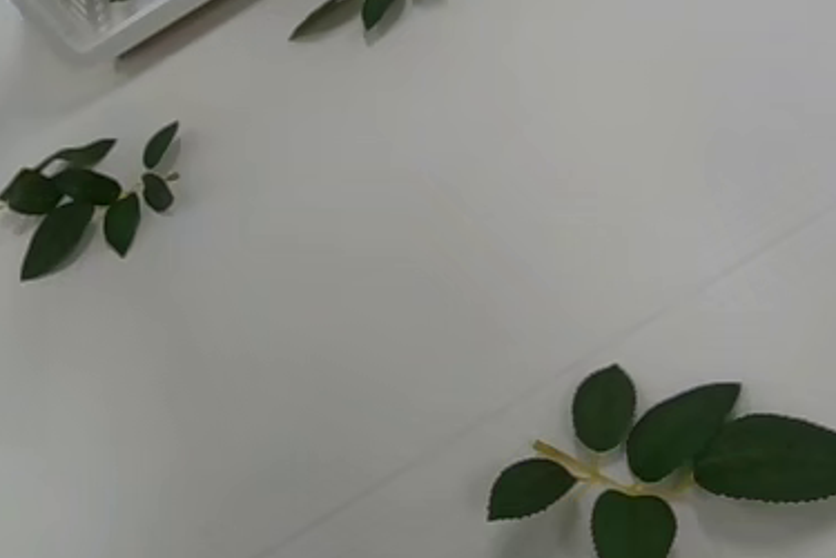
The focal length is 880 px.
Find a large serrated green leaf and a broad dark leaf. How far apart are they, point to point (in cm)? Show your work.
Large serrated green leaf: pixel (632, 543), depth ≈ 33.1 cm
Broad dark leaf: pixel (750, 458), depth ≈ 34.8 cm
Gap across the image ≈ 5.9 cm
Depth gap = 34.8 − 33.1 = 1.7 cm
Distance = √(gap across the image² + depth gap²) = √(5.9² + 1.7²) = 6.1 cm
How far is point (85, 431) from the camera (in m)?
0.53
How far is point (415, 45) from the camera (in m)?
0.65
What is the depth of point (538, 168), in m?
0.52
